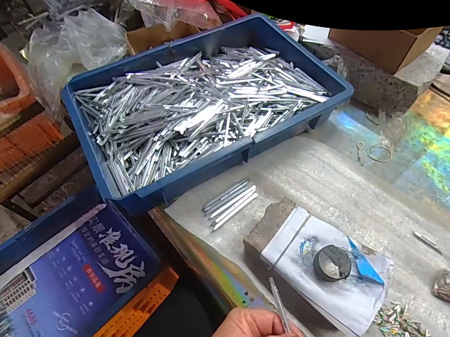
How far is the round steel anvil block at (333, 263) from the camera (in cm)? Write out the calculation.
Endpoints: (312, 263), (351, 263)
Physical span ≈ 4.7 cm
Span in the image = 351 - 312 = 39 px
Focal length ≈ 260 px
Depth = focal length * physical span / span in the image = 260 * 4.7 / 39 = 31.3 cm
